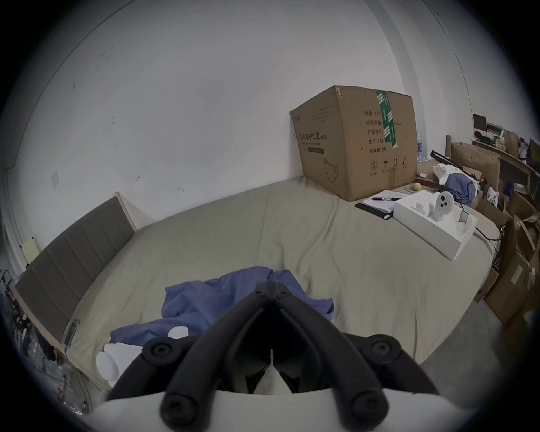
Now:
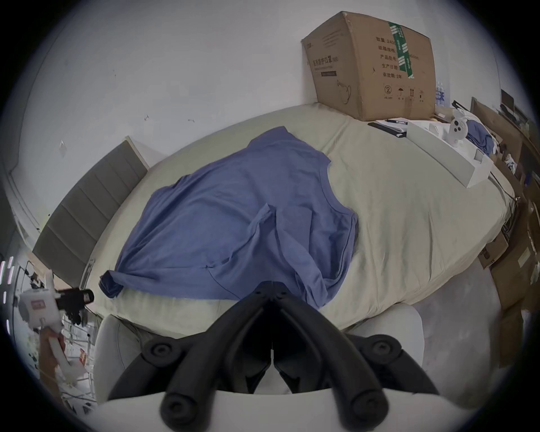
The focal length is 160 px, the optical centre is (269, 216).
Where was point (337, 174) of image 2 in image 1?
[330, 281]
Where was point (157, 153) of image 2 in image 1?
[145, 216]
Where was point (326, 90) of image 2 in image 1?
[312, 166]
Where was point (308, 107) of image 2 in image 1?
[295, 183]
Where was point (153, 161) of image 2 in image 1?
[141, 224]
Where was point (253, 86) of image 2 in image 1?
[243, 159]
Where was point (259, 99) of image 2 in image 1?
[247, 173]
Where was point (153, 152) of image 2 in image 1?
[141, 214]
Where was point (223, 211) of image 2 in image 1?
hidden
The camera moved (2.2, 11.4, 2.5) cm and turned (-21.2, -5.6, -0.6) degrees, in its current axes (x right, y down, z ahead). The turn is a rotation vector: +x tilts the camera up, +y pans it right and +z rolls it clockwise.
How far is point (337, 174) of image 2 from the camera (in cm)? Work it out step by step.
In image 1: (330, 281)
Lens distortion: too large to triangulate
Depth: about 32.2 cm
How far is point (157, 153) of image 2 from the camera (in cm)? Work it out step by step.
In image 1: (145, 216)
Lens distortion: too large to triangulate
Depth: about 108.2 cm
